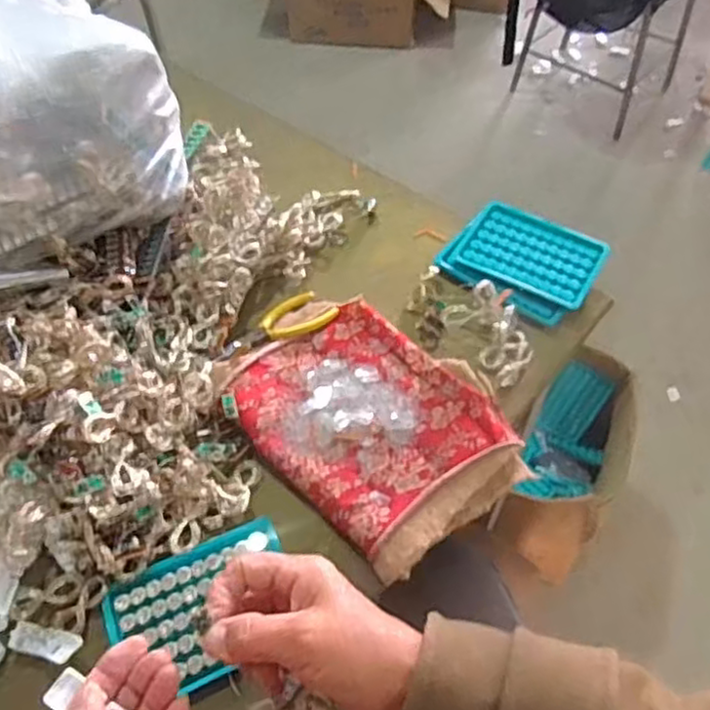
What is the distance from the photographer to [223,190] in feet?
2.188

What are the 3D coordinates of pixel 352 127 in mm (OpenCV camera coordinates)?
(-8, -705, 2172)

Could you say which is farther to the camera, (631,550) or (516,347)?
(631,550)

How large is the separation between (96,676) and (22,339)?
0.938 feet

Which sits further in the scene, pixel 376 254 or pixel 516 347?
pixel 376 254

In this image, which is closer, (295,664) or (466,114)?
(295,664)

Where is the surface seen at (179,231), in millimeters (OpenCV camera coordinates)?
(-172, -121, 690)

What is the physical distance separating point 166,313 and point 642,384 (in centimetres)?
113.8

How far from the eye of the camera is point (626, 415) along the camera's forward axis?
3.604ft

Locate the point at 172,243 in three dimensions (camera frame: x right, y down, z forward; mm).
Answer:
(-179, -109, 685)

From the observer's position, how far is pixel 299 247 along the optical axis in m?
0.687

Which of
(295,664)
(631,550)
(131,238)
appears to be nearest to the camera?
(295,664)

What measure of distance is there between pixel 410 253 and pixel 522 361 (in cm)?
17.6

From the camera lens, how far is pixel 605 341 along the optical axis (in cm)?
155.0

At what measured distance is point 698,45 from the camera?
2279mm

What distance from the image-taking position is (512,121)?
6.308 feet

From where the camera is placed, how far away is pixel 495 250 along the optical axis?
69.0 cm

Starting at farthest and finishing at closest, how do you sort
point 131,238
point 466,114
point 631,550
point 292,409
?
1. point 466,114
2. point 631,550
3. point 131,238
4. point 292,409

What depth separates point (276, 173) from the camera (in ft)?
2.600

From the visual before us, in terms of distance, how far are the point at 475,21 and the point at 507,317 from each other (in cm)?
182.9

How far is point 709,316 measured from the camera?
1.489 m

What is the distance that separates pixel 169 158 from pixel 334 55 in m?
1.662

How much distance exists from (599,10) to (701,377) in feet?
3.044
